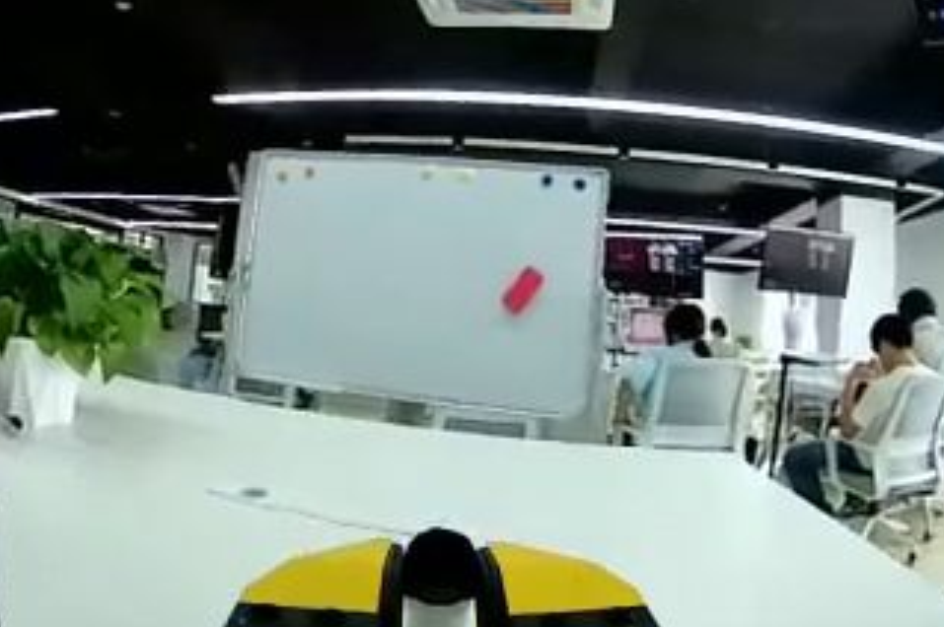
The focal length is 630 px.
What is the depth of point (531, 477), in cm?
85.1
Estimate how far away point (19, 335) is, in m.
0.719
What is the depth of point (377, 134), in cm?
507.7
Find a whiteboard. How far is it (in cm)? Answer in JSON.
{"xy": [380, 264], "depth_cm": 152.2}
